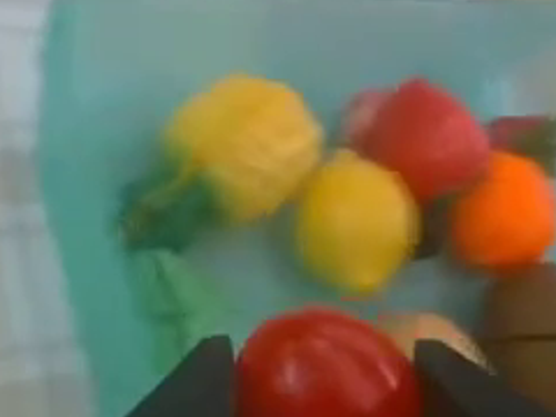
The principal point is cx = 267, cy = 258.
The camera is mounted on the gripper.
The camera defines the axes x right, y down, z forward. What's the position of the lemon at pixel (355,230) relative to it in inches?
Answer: [1.3, -0.3, 10.3]
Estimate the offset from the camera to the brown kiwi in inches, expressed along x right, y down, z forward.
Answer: [3.9, 1.2, 10.6]
